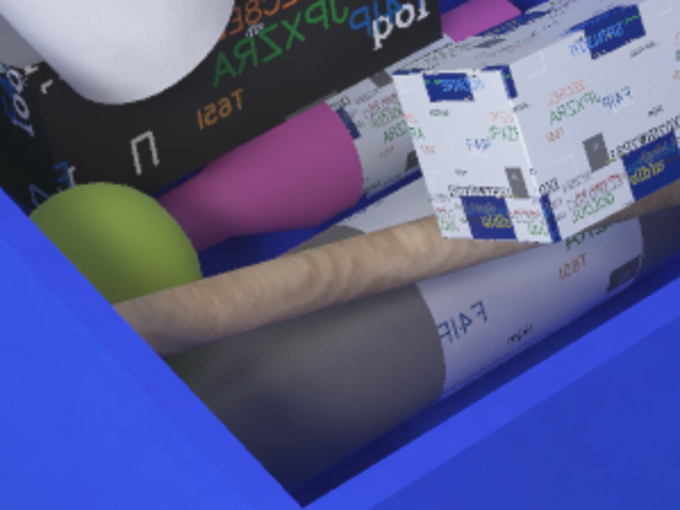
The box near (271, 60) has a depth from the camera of 1138 mm.
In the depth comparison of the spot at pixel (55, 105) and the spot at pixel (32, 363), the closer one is the spot at pixel (32, 363).
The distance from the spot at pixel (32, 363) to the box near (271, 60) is 263 mm.
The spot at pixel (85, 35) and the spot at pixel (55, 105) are 82 mm apart.
